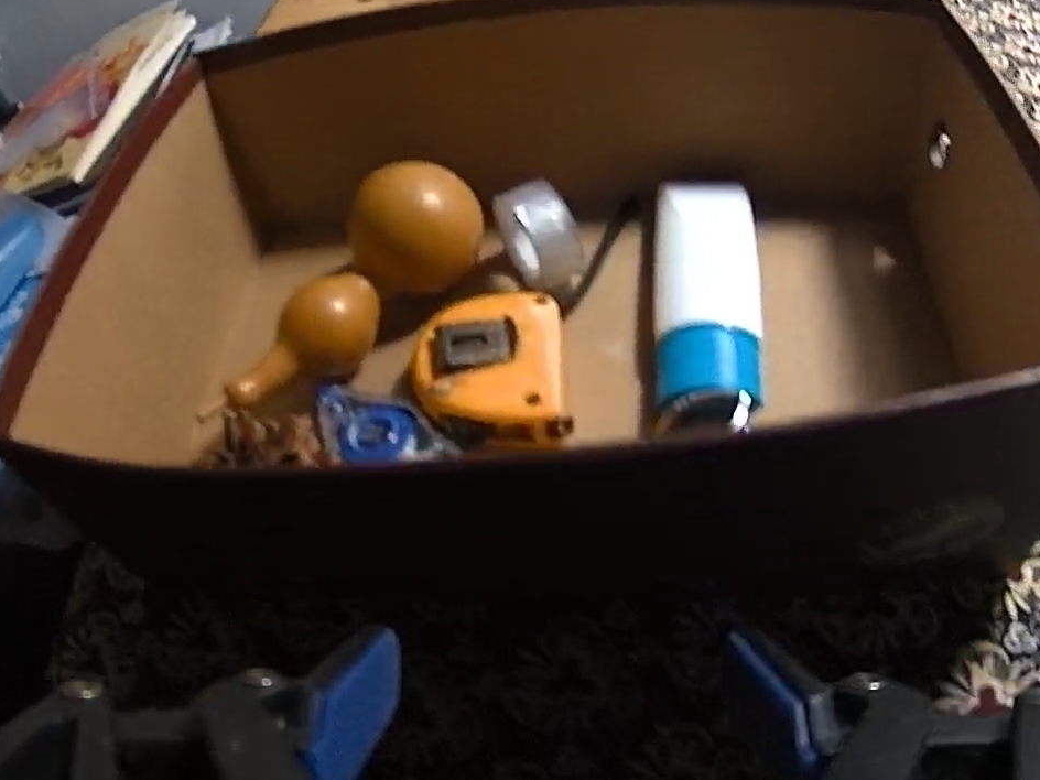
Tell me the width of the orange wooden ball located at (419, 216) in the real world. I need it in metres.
0.056m.
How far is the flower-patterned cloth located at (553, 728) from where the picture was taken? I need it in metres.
0.244m.
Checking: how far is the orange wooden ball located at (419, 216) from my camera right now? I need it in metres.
0.310m.
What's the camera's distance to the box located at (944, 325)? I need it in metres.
0.307m.
